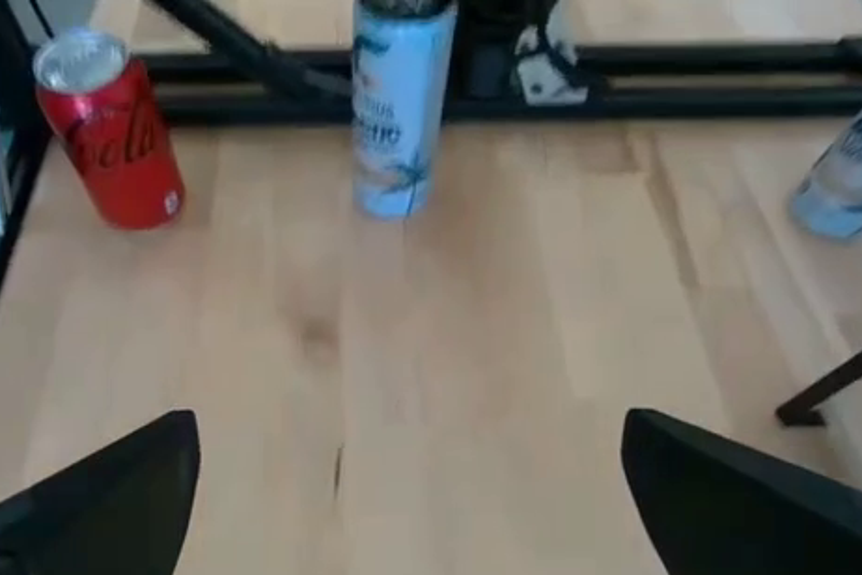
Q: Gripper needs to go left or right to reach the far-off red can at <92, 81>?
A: left
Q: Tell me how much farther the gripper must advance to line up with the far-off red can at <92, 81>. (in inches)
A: roughly 10.7 inches
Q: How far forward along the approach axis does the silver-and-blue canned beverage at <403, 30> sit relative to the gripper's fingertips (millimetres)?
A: roughly 253 millimetres
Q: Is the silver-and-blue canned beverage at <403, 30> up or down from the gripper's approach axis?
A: up
